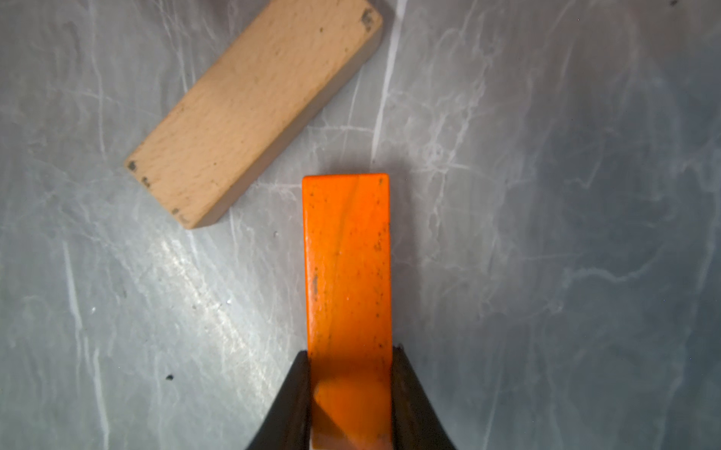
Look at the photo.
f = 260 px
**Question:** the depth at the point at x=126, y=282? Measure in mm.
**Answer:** 99

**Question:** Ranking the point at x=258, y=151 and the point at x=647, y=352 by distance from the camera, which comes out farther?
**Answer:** point at x=647, y=352

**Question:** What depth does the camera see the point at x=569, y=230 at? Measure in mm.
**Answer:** 104

